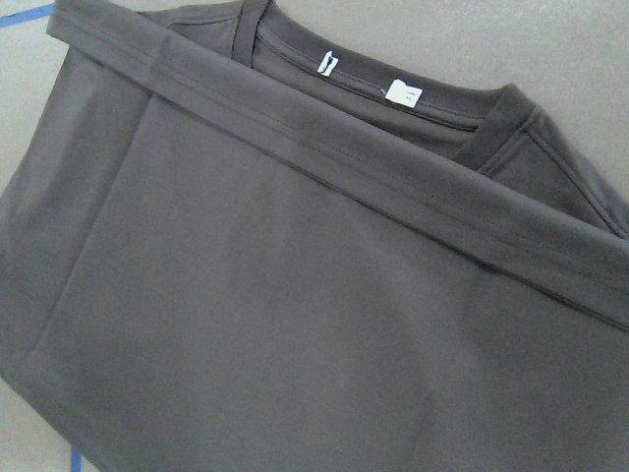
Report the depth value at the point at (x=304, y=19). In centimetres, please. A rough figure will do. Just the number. 30
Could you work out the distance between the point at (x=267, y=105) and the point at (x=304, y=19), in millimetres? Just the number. 61
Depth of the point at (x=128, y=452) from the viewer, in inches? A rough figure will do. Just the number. 13
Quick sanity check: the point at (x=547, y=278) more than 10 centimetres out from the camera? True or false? true
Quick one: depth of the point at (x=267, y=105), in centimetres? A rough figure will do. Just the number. 30
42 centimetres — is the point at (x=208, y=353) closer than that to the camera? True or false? true
